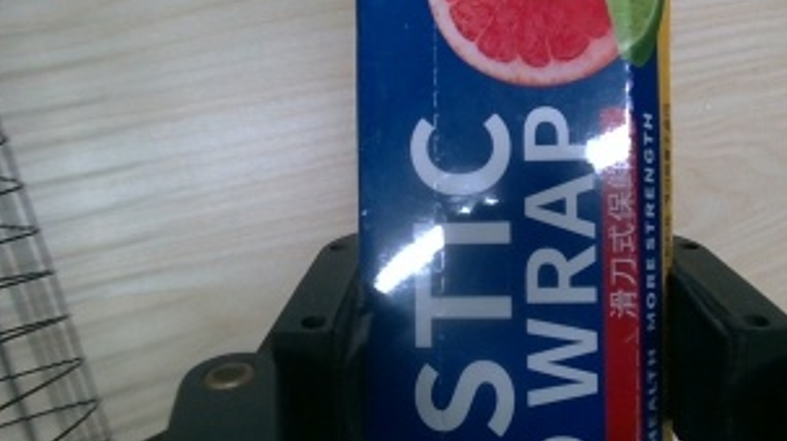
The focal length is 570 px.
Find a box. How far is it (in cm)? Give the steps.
Location: (515, 81)
Endpoints: (362, 238), (666, 238)
Span in the image = 666 - 362 = 304 px
True span ≈ 4.5 cm
Distance = focal length · true span / span in the image = 570 · 4.5 / 304 = 8.4 cm
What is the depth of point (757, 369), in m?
0.07
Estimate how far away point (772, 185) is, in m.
0.26
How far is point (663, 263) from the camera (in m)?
0.08
